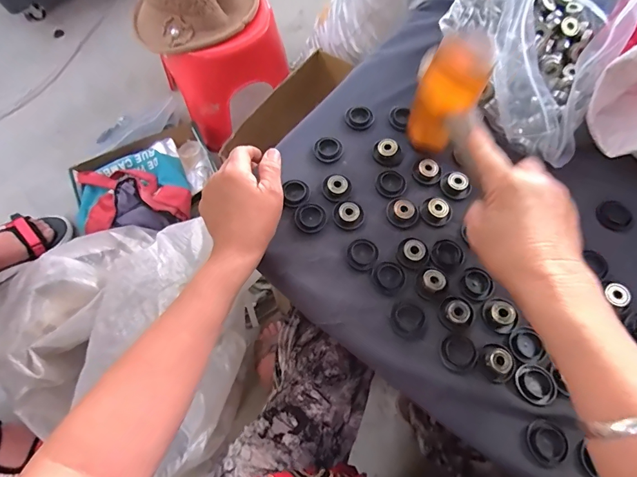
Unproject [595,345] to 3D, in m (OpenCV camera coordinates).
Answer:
(0.170, 0.066, 0.238)

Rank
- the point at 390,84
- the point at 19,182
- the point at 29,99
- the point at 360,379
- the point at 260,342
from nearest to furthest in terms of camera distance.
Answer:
the point at 360,379, the point at 390,84, the point at 260,342, the point at 19,182, the point at 29,99

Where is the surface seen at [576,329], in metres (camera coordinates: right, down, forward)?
(0.163, 0.057, 0.244)

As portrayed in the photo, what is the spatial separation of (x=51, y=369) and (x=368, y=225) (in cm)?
51.3

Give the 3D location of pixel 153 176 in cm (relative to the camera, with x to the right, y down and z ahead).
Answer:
(-37.3, -13.9, 87.7)

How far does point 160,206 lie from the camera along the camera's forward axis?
82.4 cm

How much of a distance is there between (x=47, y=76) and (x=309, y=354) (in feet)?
4.184

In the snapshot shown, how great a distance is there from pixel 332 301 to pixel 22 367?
0.425 meters

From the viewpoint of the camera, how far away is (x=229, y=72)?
35.39 inches

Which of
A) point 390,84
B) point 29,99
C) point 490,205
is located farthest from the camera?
point 29,99

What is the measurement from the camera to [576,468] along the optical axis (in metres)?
0.317

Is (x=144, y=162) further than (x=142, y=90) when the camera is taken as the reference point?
No

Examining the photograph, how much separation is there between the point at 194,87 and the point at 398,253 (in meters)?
0.730

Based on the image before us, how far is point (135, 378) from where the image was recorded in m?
0.308

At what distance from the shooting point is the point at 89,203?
875mm

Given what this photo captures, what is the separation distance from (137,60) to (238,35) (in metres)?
0.549

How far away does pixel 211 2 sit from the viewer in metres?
0.816

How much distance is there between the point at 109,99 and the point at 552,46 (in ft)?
3.945

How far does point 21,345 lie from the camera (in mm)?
516

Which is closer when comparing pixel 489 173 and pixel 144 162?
pixel 489 173

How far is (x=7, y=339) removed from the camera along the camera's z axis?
52.9 centimetres

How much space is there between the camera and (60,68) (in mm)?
1203
